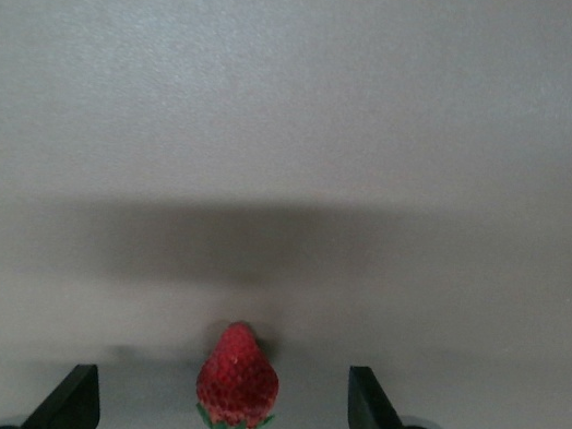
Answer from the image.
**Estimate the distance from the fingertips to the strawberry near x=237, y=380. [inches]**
0.5 inches

